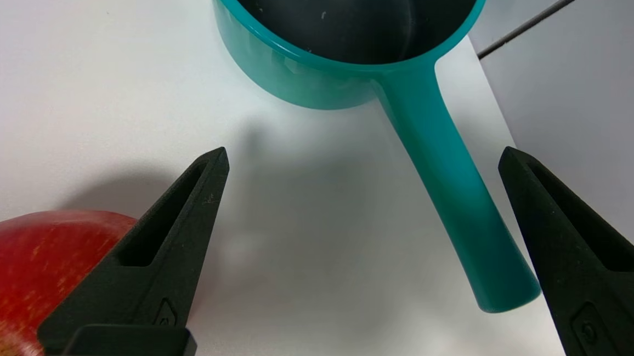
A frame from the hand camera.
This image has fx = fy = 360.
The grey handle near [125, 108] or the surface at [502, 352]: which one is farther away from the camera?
can't see any grey handle
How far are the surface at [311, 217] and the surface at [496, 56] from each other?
about 13.8 centimetres
